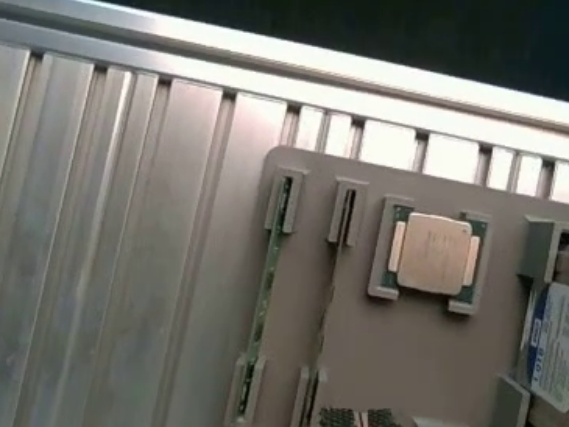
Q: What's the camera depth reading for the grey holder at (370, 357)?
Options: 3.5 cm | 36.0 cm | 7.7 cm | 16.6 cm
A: 36.0 cm
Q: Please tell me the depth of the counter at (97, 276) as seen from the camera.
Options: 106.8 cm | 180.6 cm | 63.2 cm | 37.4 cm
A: 37.4 cm
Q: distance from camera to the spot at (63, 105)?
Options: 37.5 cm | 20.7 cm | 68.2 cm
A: 37.5 cm
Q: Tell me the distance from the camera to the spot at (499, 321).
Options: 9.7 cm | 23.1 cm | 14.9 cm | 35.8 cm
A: 35.8 cm
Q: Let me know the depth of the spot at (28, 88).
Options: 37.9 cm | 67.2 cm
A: 37.9 cm
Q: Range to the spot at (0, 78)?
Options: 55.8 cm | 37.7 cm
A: 37.7 cm
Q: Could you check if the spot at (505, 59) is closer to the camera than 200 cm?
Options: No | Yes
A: Yes
